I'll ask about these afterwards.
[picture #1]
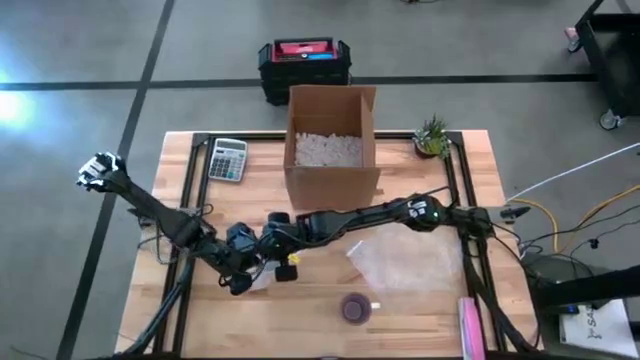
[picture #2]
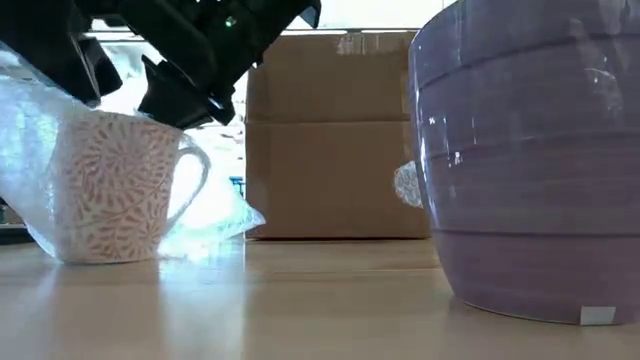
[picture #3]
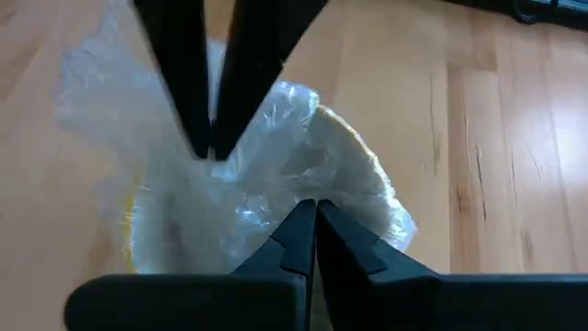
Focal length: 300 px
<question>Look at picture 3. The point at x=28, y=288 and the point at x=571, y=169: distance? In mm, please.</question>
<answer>319 millimetres</answer>
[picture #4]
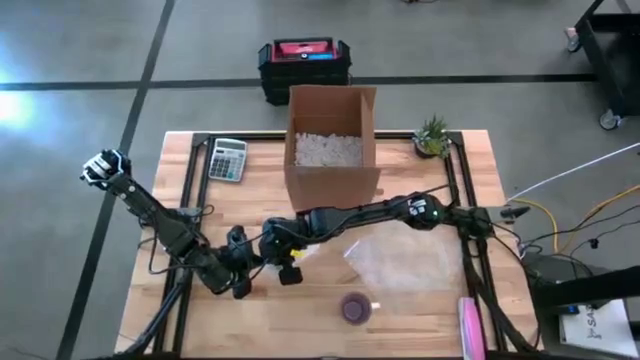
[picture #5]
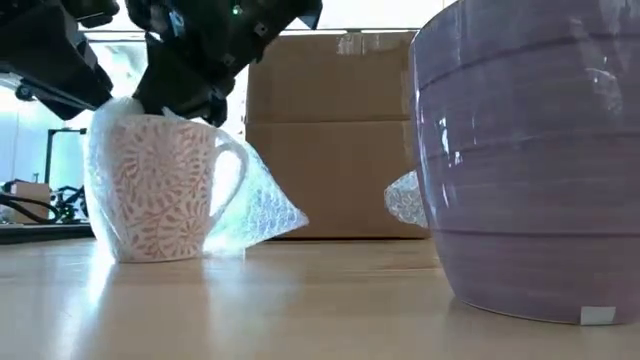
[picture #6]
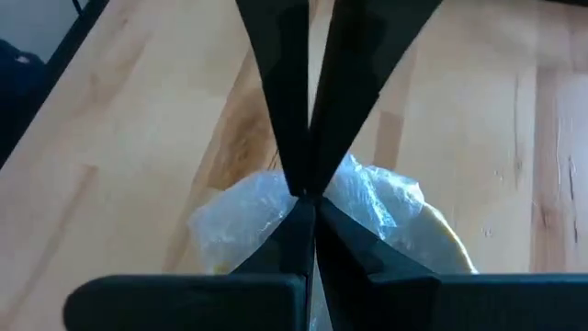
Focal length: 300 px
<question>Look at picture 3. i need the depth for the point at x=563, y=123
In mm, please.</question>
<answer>202 millimetres</answer>
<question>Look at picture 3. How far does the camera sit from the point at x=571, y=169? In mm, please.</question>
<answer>193 millimetres</answer>
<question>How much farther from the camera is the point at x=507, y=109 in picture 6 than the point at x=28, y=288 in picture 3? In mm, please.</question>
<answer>41 millimetres</answer>
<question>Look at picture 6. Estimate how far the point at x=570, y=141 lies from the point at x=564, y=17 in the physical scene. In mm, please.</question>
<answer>91 millimetres</answer>
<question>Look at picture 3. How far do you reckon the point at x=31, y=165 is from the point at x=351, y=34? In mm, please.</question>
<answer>209 millimetres</answer>
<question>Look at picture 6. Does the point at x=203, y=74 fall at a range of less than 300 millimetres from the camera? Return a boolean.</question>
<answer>true</answer>
